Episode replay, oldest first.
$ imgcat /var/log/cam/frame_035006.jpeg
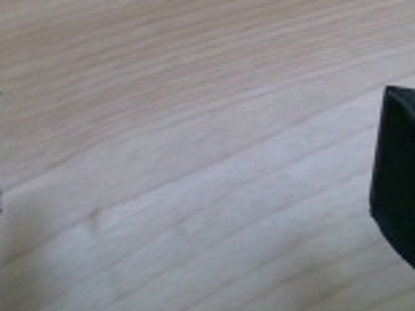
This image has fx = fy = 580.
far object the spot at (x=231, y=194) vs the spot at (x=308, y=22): spot at (x=308, y=22)
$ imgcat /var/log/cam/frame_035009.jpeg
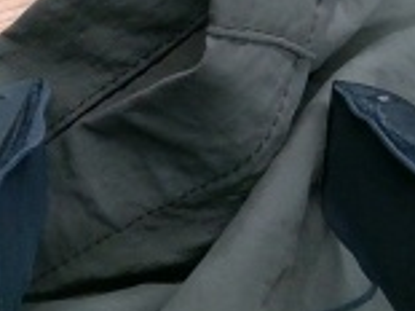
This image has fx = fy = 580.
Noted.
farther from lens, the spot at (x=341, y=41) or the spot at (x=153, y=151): spot at (x=341, y=41)
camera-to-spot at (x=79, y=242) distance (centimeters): 10.7
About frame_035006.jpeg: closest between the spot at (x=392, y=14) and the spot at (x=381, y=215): spot at (x=381, y=215)
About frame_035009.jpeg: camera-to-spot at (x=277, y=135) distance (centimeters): 10.6
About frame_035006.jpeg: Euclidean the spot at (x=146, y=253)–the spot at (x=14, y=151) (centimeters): 3.5
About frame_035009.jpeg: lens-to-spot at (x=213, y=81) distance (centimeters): 10.0
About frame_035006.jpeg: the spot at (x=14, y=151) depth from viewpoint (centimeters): 12.2
